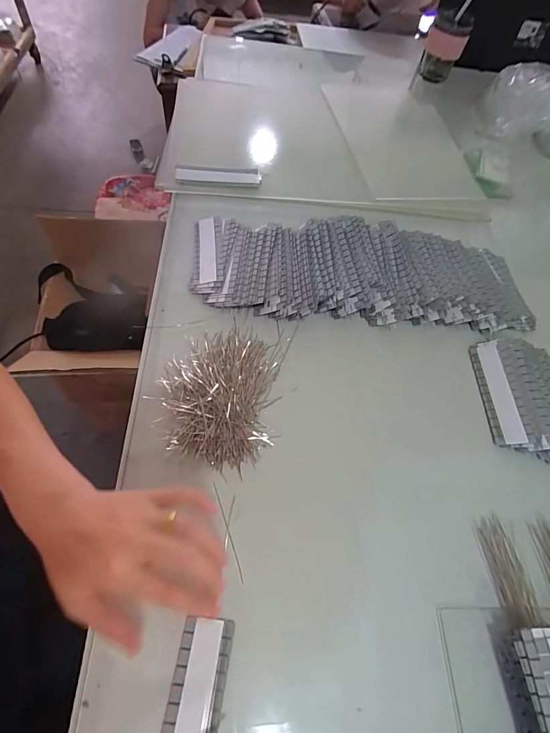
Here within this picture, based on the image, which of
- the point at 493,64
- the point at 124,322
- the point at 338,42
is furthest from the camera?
the point at 338,42

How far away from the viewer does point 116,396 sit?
937 mm

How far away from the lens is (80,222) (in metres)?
0.781

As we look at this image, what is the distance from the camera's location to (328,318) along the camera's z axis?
1.572 feet

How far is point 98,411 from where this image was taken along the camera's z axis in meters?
0.960

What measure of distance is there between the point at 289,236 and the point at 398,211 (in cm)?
22.0

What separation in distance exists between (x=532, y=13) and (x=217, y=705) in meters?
1.497

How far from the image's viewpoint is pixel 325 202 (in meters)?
0.591

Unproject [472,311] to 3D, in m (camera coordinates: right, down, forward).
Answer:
(0.259, -0.073, 0.493)

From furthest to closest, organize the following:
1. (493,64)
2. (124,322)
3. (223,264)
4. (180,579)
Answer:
(493,64)
(124,322)
(223,264)
(180,579)

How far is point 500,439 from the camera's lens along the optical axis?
1.362 feet

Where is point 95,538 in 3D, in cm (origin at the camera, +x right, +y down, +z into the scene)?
(-13.0, 12.5, 27.6)

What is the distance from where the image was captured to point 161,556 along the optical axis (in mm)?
275

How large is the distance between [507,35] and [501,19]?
60 mm

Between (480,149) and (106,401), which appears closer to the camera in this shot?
(480,149)

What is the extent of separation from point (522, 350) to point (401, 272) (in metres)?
0.176

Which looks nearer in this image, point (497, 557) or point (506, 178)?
point (497, 557)

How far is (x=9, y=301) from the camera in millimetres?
1586

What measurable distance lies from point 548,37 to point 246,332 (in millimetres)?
1275

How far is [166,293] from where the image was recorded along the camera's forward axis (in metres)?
0.473

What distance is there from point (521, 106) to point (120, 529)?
101.8 centimetres

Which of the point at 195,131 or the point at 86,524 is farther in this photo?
the point at 195,131

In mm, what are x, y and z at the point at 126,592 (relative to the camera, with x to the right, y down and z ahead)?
(-106, 161, 271)
